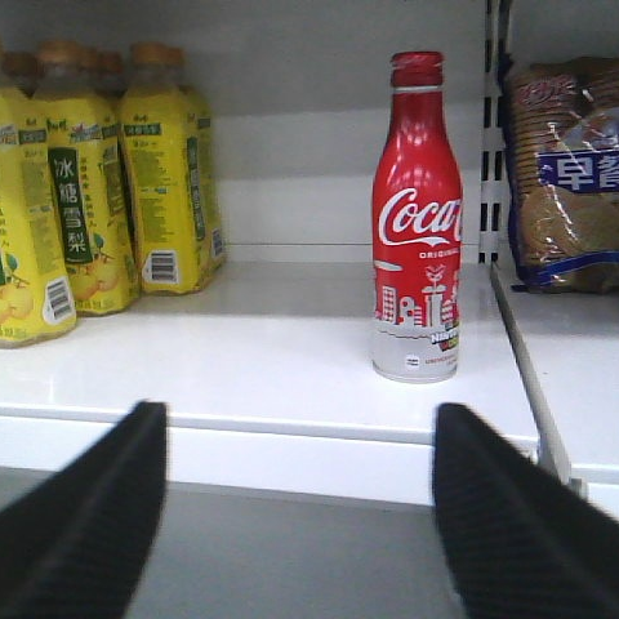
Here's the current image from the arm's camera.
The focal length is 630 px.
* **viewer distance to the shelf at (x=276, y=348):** 17 inches
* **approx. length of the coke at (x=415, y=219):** 7 inches
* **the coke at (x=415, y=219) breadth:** 2 inches
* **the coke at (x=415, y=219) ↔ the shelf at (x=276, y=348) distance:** 5 inches
